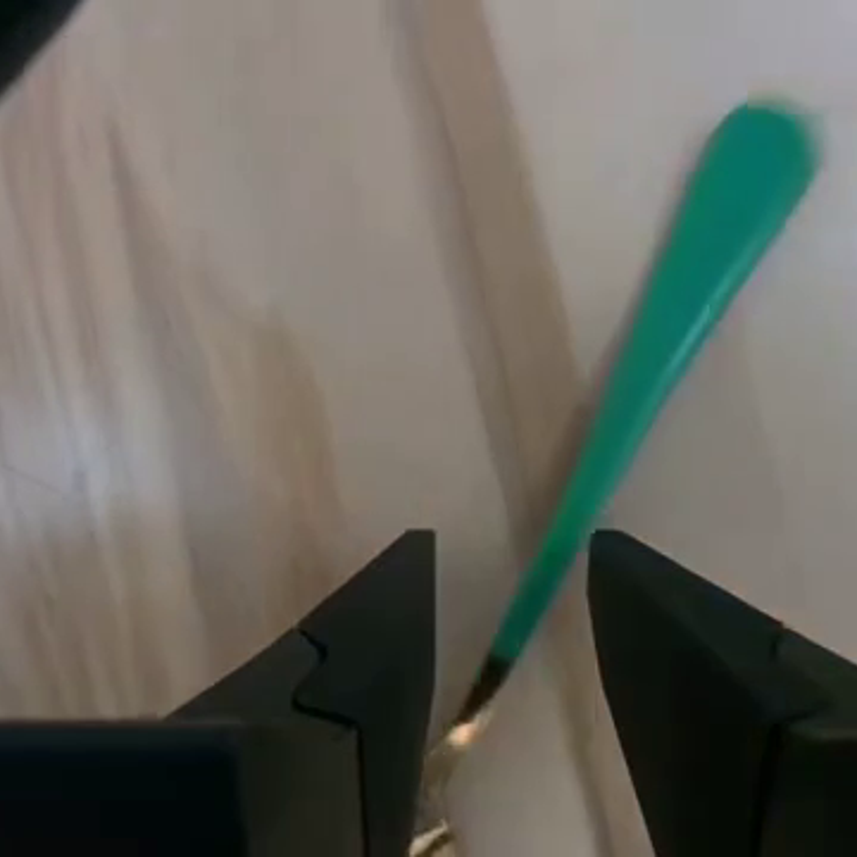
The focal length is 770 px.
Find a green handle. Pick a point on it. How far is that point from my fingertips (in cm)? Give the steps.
Where the fingertips would meet: at (519, 570), depth ≈ 11.0 cm
Green handle: at (753, 177), depth ≈ 12.4 cm
Ahead = object depth - fingertip depth = 12.4 - 11.0 = 1.4 cm
Right of the fingertips ≈ 3.9 cm
Down from the fingertips ≈ -6.1 cm
Total distance = √(ahead² + right² + down²) = √(1.4² + 3.9² + (-6.1)²) = 7.4 cm
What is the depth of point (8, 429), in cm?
11.3
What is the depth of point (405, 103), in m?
0.122
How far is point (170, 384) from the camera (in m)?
0.116
